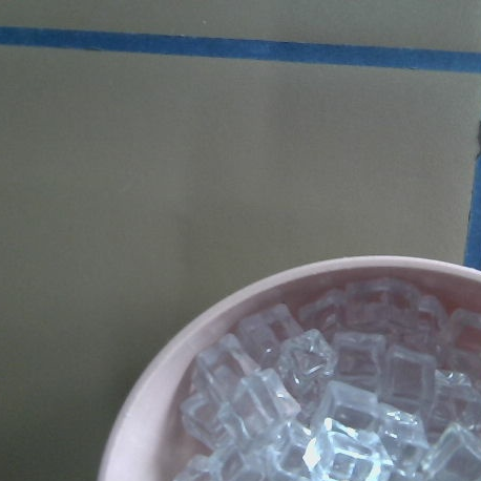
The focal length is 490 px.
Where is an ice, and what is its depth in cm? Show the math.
Location: (408, 377)
Endpoints: (403, 410), (413, 351)
Apparent size = sqrt((413 - 403)**2 + (410 - 351)**2) = 60 px
True size ~ 2.5 cm
Depth = focal length * true size / apparent size = 490 * 2.5 / 60 = 20.4 cm
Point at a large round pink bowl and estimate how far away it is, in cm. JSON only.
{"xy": [148, 446], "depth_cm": 20.2}
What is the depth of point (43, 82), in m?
0.269
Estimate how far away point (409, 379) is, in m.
0.207
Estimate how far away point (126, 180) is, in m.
0.267
